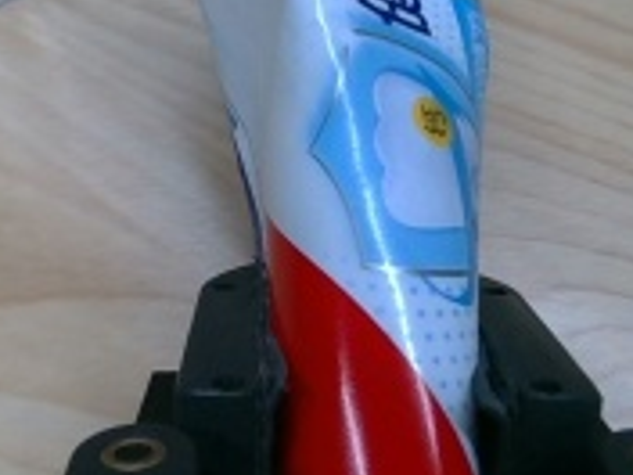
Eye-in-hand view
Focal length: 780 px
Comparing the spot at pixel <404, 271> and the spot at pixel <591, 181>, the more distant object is the spot at pixel <591, 181>.
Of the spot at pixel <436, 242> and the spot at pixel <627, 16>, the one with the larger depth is the spot at pixel <627, 16>.
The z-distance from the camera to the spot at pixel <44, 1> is 14 cm.
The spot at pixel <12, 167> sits 13 cm from the camera.
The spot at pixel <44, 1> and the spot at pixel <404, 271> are 10 cm apart.
